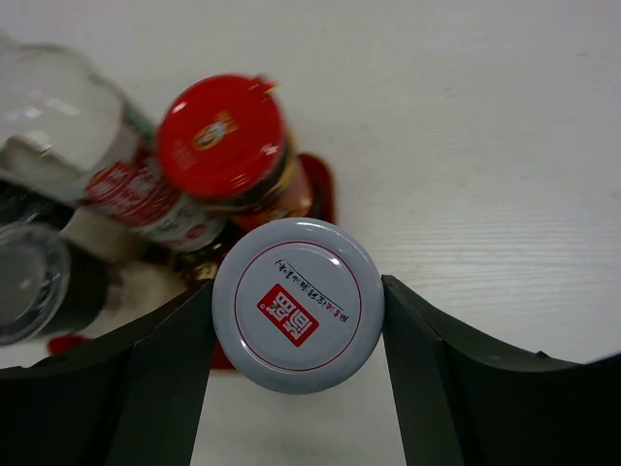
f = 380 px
The spot at (461, 89) has a depth from the camera of 12.5 inches.
Between the white-lidded jar at pixel (297, 304) and the red-lidded jar at pixel (220, 136), the object deeper in the scene is the red-lidded jar.
The distance from the camera to the spot at (75, 45) is 16.4 inches.
From the viewpoint of this photo, the spot at (218, 244) is 11.7 inches away.
The range offset of the spot at (377, 98) beyond the spot at (276, 114) is 5.7 inches.
The distance between the camera and the spot at (538, 119) comes out to 11.8 inches.
In this image, the depth of the spot at (423, 33) is roughly 13.4 inches.
